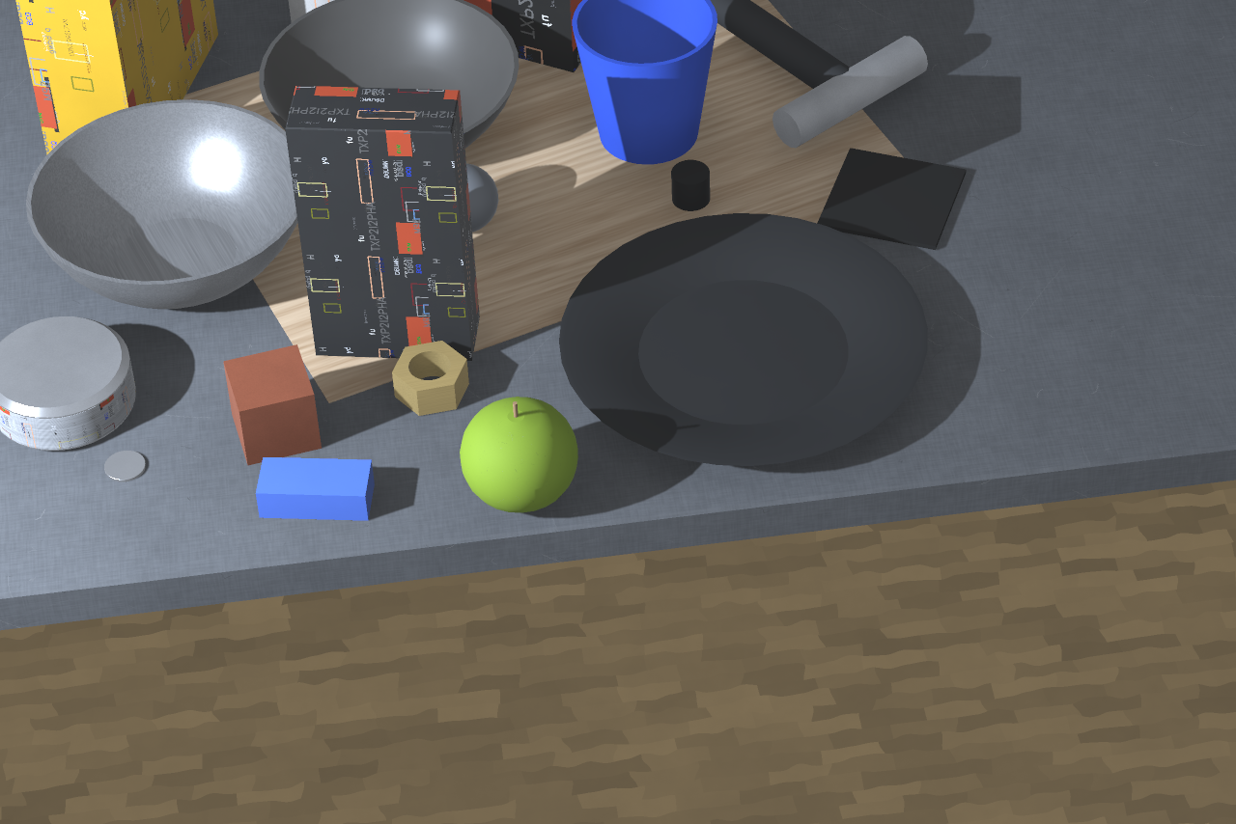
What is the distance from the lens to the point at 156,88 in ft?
6.925

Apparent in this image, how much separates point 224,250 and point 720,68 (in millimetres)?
352

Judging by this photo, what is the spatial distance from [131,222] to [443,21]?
0.247 meters

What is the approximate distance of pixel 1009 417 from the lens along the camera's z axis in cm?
192.8

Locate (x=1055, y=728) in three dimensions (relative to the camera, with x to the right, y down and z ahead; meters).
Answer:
(0.360, 0.261, 2.742)

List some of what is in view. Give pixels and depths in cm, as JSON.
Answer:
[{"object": "nut", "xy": [427, 366], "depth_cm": 196.2}, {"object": "cube", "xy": [272, 404], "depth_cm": 189.5}]

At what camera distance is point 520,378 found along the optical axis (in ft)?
6.448

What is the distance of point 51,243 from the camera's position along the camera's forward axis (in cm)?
200.6

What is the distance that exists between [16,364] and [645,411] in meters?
0.367

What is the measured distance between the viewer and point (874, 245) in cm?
203.8

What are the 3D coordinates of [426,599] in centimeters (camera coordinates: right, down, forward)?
(-16.5, 16.2, 286.9)

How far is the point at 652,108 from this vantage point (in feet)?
6.749

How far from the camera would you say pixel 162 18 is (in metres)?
2.102

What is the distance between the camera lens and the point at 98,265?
203.5cm

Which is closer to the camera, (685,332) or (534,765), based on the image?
(685,332)

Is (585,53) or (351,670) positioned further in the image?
(351,670)

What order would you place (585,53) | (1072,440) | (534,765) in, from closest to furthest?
1. (1072,440)
2. (585,53)
3. (534,765)

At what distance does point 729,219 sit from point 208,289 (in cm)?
32.0
